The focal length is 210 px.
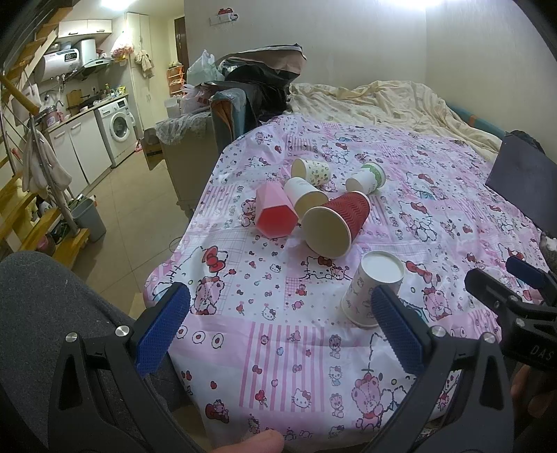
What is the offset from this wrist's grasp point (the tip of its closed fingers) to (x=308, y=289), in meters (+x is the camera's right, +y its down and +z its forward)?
(0.039, 0.056, 0.152)

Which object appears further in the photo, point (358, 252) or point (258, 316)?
point (358, 252)

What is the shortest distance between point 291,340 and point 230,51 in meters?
1.90

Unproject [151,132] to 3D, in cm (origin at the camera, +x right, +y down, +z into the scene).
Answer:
(-58.0, -41.0, 77.7)

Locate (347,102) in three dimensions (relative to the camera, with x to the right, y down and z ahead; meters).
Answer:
(0.480, -0.858, 1.296)

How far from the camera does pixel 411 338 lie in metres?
0.06

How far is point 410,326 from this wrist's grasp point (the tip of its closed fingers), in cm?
8.3

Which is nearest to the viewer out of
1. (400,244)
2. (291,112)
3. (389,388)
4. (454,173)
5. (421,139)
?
(389,388)

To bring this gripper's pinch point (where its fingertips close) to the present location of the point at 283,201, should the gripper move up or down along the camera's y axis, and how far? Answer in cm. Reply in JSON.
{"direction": "up", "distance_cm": 6.9}

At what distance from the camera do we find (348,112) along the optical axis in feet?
3.66

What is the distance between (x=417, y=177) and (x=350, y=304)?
0.51m

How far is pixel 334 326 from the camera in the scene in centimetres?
22.7

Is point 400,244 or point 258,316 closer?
point 258,316

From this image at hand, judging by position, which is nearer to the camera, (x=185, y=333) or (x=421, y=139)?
(x=185, y=333)

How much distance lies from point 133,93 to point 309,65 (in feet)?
7.80

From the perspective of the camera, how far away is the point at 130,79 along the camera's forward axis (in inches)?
73.86

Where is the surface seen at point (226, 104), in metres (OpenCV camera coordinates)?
(-0.156, -0.349, 0.550)

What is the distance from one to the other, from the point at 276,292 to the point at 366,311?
0.387ft

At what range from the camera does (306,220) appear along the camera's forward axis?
1.102 feet

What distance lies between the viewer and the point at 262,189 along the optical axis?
15.17 inches

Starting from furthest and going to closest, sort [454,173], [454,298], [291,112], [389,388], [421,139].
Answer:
[291,112] → [421,139] → [454,173] → [454,298] → [389,388]

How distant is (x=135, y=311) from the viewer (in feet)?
2.03

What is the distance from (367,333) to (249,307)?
149 mm

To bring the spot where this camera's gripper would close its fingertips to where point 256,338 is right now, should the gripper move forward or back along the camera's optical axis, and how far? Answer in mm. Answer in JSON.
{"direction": "forward", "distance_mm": 77}

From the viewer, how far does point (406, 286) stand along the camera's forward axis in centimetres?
27.3

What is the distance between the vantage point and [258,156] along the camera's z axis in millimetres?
584

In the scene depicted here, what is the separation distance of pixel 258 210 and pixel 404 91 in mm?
1680
